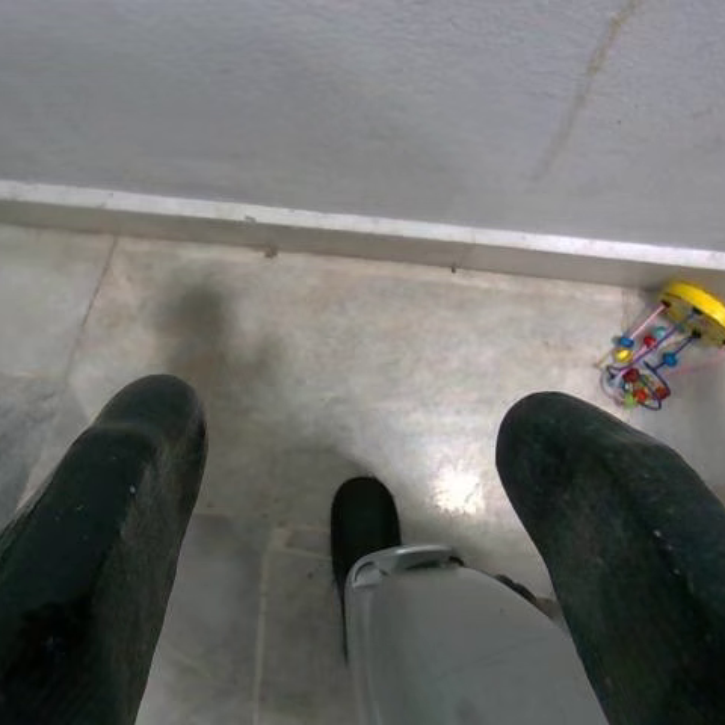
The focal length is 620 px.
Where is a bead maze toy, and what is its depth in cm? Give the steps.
Location: (691, 317)
Opposite edges: (618, 402), (719, 301)
Size in the image = sqrt((719 - 618)^2 + (402 - 301)^2) = 143 px
Physical size: about 13.8 cm
Distance = focal length * physical size / size in the image = 620 * 13.8 / 143 = 59.8 cm
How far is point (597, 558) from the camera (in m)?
0.074
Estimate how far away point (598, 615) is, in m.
0.074
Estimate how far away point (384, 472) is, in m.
0.657
